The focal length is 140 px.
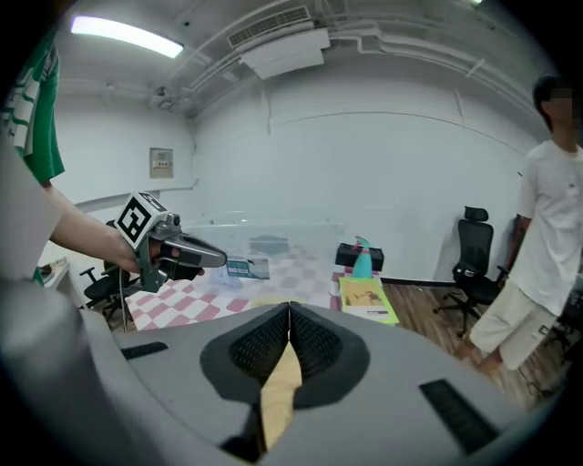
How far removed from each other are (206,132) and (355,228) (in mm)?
3051

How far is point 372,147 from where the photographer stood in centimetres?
126.2

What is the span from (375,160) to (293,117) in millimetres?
1159

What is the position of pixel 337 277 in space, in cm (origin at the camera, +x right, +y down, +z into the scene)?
(21.7, 19.0, 61.0)

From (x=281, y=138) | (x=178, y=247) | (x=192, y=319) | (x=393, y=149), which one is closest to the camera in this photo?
(x=178, y=247)

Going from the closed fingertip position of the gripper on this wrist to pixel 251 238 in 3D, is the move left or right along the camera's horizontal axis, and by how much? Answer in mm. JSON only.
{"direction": "left", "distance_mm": 104}

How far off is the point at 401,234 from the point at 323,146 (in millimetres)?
1405

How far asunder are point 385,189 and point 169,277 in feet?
6.010

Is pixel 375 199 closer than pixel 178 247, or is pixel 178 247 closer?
pixel 178 247

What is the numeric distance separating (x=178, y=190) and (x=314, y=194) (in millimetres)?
2488

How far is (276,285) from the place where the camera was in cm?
44.2

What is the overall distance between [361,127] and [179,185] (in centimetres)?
303.0

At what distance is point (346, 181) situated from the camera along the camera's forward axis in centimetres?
148.2

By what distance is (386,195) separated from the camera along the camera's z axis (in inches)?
53.28

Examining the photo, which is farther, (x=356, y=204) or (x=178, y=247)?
(x=356, y=204)

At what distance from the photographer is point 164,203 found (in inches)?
74.87

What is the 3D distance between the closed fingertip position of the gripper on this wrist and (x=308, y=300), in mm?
396

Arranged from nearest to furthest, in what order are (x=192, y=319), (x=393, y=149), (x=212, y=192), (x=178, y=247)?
(x=178, y=247) → (x=192, y=319) → (x=393, y=149) → (x=212, y=192)

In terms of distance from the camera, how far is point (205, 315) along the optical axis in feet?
1.255

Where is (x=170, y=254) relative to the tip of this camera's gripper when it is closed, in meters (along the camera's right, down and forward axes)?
(-0.183, -0.025, 0.069)

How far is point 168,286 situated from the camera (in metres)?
0.510

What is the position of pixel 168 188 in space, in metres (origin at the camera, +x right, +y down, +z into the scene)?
(-2.179, -0.854, 1.907)

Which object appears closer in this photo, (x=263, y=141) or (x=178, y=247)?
(x=178, y=247)

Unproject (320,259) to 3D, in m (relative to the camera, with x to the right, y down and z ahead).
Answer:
(0.087, 0.069, 0.399)

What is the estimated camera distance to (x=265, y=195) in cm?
190.7

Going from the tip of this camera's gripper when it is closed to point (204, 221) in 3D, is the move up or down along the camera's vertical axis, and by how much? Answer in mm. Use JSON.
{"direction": "up", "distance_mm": 127}

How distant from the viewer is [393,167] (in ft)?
4.054
